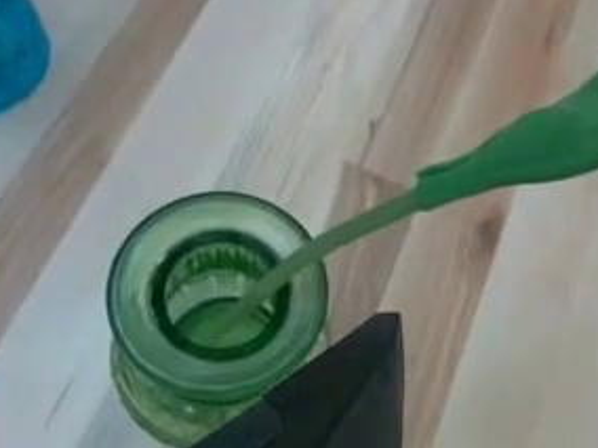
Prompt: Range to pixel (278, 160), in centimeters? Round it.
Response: 32

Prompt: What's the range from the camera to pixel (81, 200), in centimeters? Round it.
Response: 31

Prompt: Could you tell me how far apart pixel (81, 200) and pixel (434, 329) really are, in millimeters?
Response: 160

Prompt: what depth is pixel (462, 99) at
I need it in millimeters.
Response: 343

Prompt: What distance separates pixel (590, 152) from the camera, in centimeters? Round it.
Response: 9

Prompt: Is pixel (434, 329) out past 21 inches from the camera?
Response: No.

